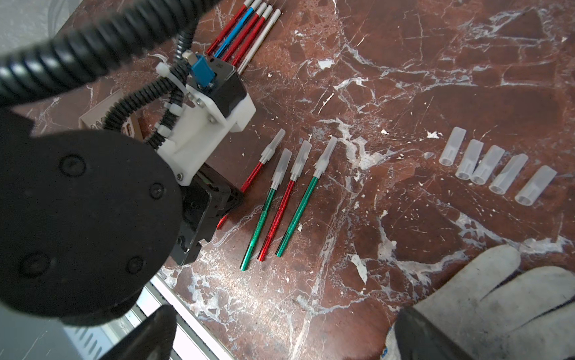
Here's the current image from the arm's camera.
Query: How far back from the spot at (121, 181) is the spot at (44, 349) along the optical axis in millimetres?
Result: 198 millimetres
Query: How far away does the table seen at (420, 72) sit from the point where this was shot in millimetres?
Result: 276 millimetres
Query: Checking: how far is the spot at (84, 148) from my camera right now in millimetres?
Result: 73 millimetres
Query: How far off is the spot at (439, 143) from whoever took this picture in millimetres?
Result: 250 millimetres
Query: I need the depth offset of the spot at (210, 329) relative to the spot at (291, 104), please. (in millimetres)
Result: -54 millimetres
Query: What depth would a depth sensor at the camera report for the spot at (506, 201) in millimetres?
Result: 223 millimetres
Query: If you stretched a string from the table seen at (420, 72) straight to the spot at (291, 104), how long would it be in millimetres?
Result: 159 millimetres
